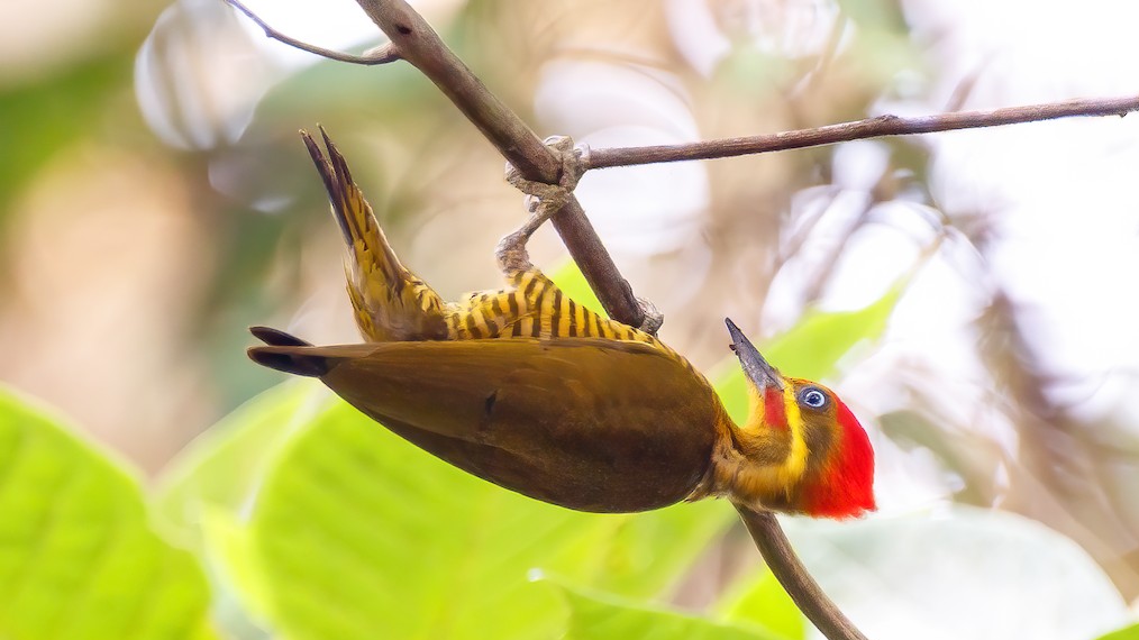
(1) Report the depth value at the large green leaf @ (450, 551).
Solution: about 528 mm
